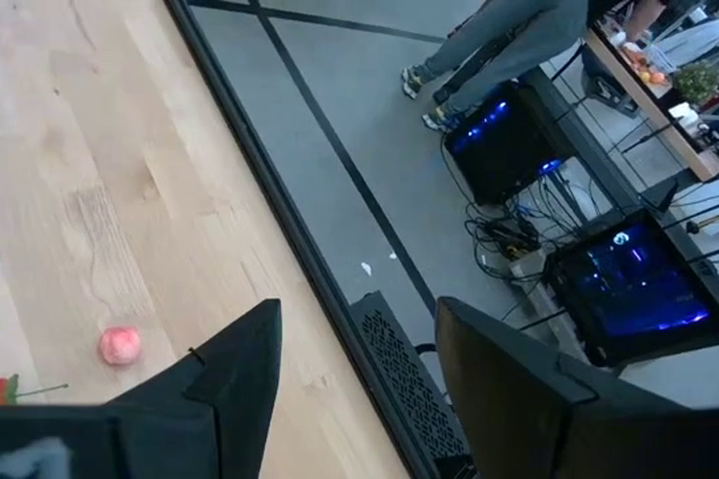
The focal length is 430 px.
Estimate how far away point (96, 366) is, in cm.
32.6
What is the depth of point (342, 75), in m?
2.327
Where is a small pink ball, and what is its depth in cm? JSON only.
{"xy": [120, 346], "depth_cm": 32.0}
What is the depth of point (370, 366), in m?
0.433
